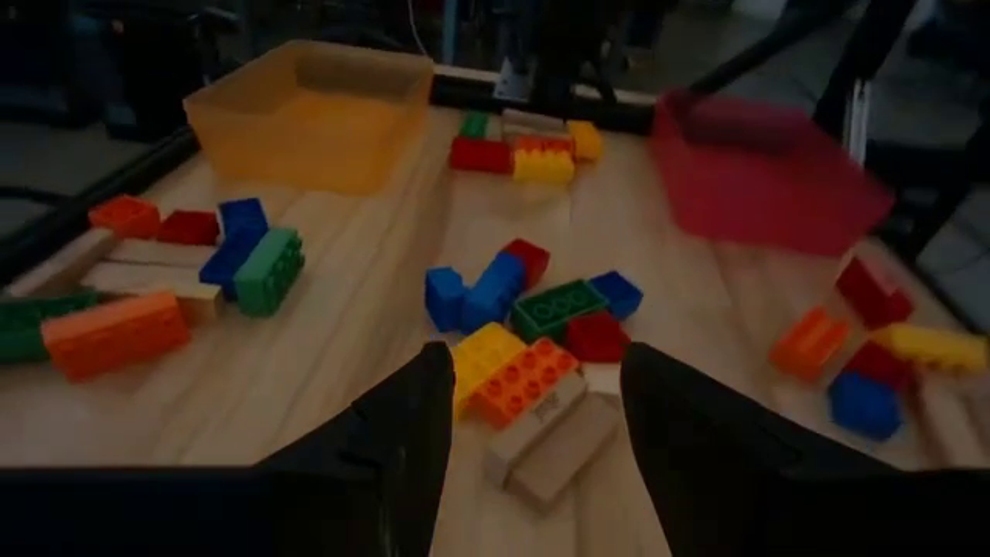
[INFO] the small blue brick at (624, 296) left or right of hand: right
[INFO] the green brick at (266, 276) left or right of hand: left
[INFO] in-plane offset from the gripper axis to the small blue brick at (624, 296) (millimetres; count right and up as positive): 81, -79
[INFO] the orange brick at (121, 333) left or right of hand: left
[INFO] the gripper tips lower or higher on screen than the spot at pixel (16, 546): higher
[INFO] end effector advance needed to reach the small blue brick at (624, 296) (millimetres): 245
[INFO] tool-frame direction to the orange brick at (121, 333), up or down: down
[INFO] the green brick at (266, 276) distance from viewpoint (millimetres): 331
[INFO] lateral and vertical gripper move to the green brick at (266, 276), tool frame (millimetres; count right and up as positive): -164, -53
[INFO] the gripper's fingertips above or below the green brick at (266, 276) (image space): below
